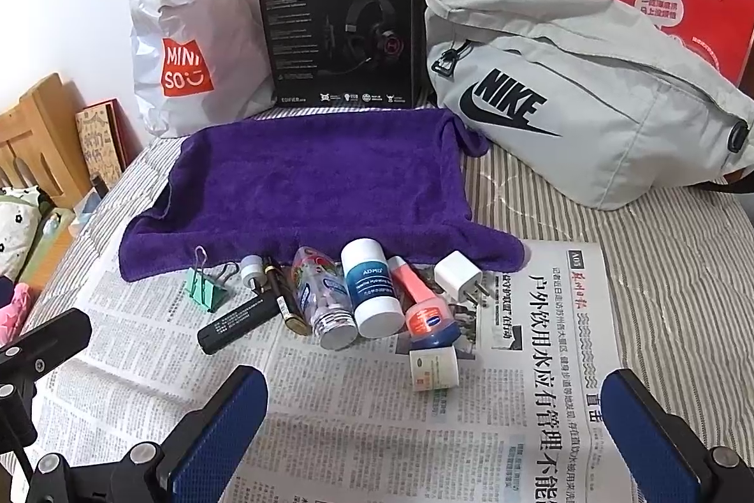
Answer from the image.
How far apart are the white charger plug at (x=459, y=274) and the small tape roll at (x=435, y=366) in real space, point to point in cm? 8.2 centimetres
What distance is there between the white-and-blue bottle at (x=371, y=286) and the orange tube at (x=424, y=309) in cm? 4.2 centimetres
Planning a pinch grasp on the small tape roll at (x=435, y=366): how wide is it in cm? 3.1 centimetres
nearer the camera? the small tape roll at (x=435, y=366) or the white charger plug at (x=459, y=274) the small tape roll
